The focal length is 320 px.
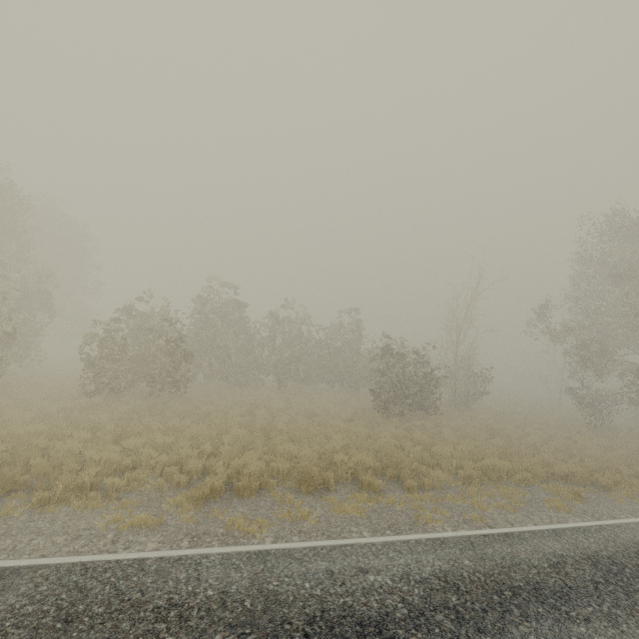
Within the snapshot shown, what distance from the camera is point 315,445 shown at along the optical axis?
1123 centimetres

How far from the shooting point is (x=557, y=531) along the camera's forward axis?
7.14 metres

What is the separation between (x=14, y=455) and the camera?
7824 millimetres

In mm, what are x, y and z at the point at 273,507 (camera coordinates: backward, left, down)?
(-7180, 1043, 4229)

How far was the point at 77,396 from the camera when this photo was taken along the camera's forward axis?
14.4 metres

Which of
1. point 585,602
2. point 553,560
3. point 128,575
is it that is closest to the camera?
point 128,575

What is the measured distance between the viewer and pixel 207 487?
291 inches

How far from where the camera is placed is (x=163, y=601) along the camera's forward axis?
4.09 metres

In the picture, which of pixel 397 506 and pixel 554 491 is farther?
pixel 554 491

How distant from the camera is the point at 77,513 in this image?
6.16 metres

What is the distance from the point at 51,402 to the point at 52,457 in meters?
5.30

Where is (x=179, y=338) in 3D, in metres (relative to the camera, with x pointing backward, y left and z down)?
(-15.55, 6.83, 0.95)

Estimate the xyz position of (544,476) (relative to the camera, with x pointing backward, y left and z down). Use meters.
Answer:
(-10.59, -7.47, 5.21)

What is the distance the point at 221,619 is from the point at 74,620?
166cm

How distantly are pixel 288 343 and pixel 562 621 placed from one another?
21.6 meters

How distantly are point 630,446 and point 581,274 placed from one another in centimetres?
1129

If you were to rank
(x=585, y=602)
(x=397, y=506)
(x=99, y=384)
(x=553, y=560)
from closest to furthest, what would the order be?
1. (x=585, y=602)
2. (x=553, y=560)
3. (x=397, y=506)
4. (x=99, y=384)

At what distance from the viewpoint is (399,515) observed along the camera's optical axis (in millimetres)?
7445

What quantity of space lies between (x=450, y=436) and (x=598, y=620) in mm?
9582

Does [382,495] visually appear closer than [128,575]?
No

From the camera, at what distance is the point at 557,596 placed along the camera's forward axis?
16.2 feet

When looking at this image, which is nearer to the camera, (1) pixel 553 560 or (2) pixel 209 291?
(1) pixel 553 560
